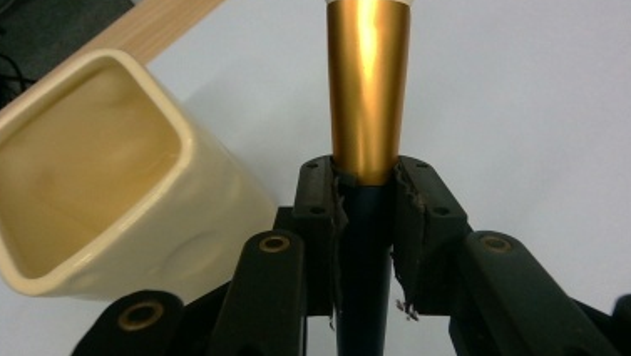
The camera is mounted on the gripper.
The camera is separated from the spot at pixel column 370, row 156 by 8.4 cm.
The range from the camera to the spot at pixel column 27, row 243 is 14.3 cm.
The distance separating the spot at pixel column 154, row 263 and the spot at pixel column 578, row 193 is roughly 22.5 cm.
The depth of the spot at pixel column 586, row 137 is 21.3 cm.
